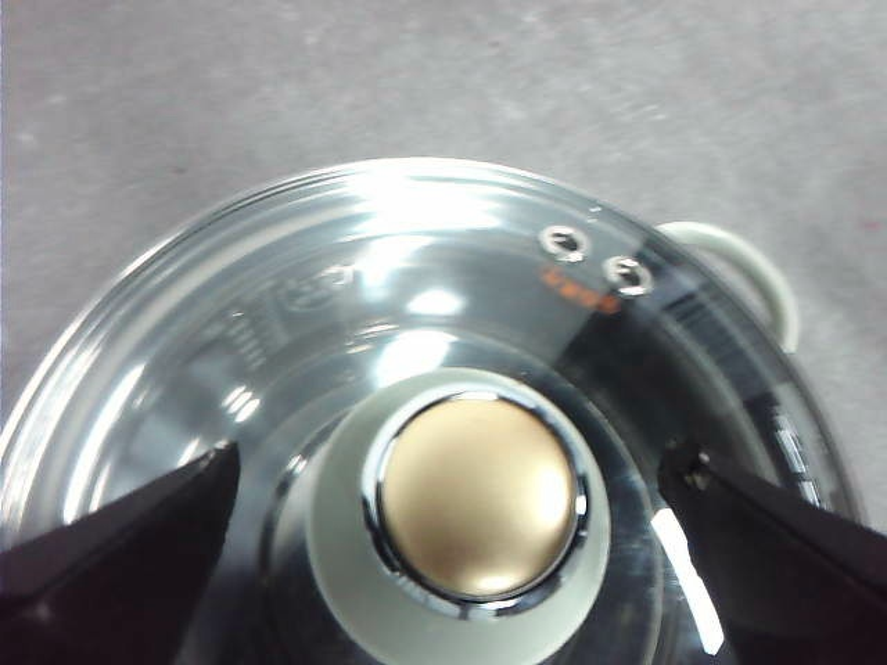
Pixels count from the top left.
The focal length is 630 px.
| jaws-to-knob at <476, 520> translation (centimeters; count left and down and forward as positive) | [0, 1, -1] |
